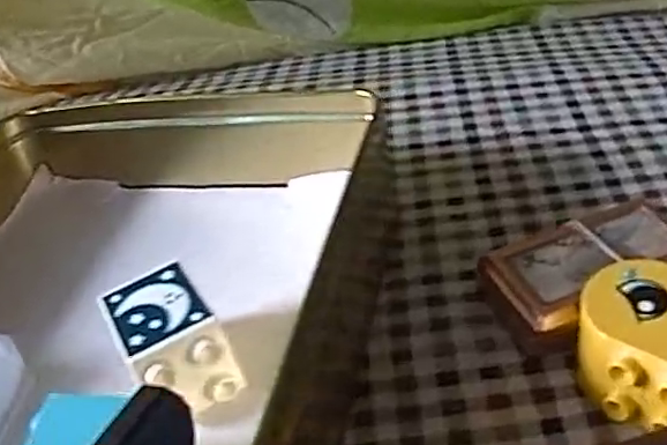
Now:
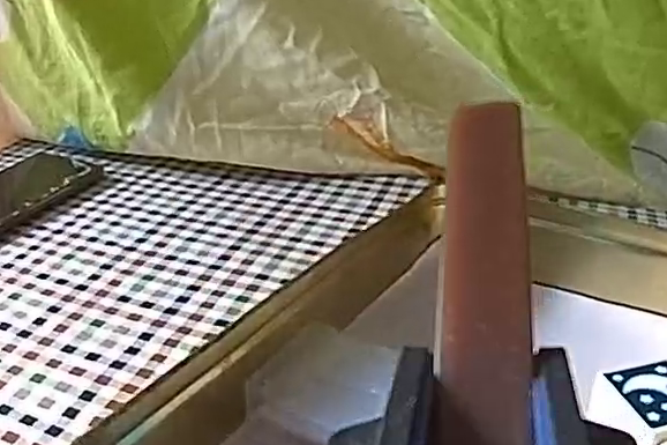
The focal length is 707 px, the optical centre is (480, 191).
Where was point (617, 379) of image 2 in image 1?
[115, 301]
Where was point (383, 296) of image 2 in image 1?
out of view
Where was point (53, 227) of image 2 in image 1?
out of view
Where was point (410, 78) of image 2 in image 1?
[18, 7]
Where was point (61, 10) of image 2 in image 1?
out of view
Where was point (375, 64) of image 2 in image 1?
out of view
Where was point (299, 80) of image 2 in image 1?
out of view
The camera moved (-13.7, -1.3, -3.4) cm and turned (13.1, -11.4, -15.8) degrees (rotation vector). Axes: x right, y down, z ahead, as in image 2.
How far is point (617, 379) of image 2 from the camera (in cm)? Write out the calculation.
Same point in image 1: (115, 301)
Lens distortion: too large to triangulate
Estimated depth: about 24.5 cm
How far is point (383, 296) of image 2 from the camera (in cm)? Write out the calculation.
Same point in image 1: out of view, so can't triangulate
Estimated depth: about 33.2 cm
